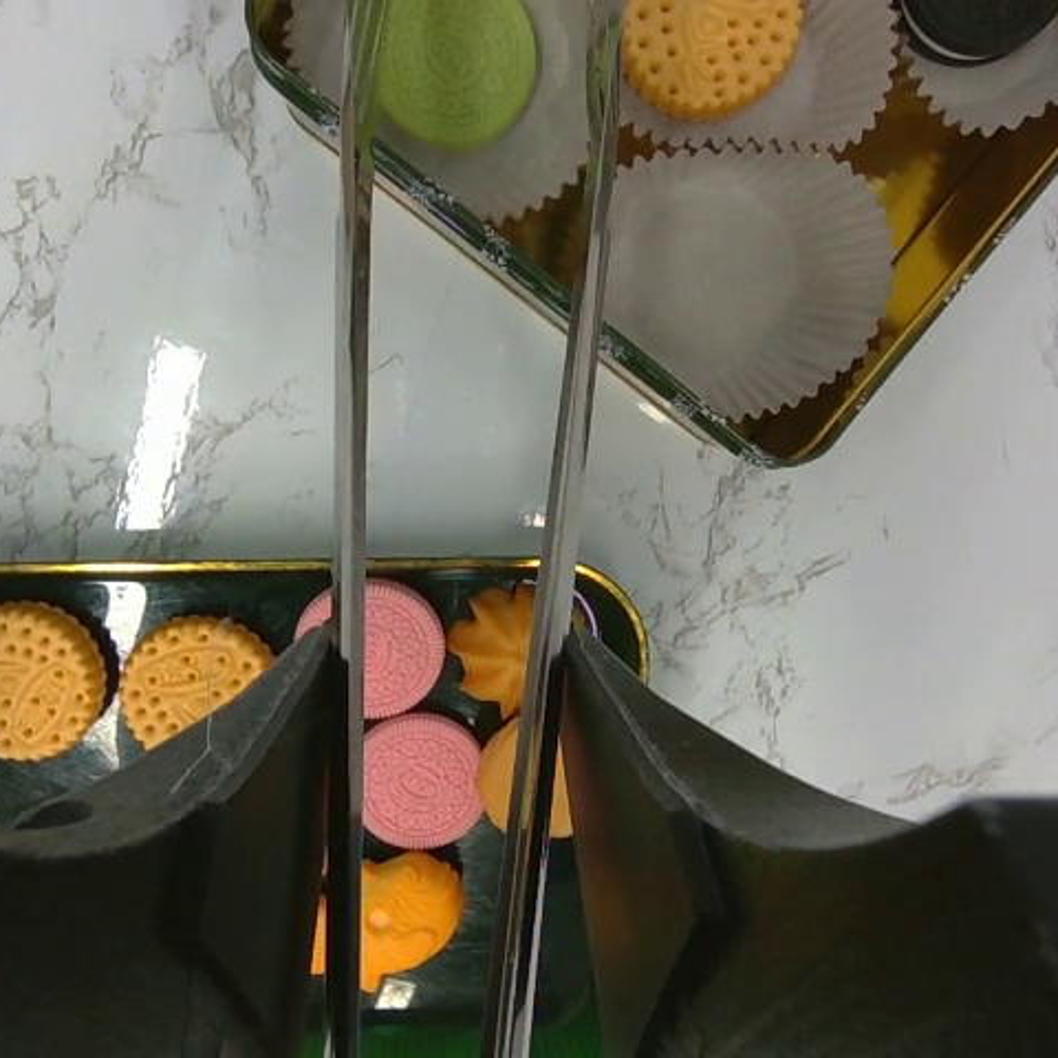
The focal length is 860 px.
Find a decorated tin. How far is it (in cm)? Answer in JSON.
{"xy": [915, 210], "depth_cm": 21.9}
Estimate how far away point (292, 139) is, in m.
0.24
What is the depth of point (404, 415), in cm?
25.6
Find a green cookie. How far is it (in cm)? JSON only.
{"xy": [459, 62], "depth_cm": 22.4}
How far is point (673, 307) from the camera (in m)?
0.23
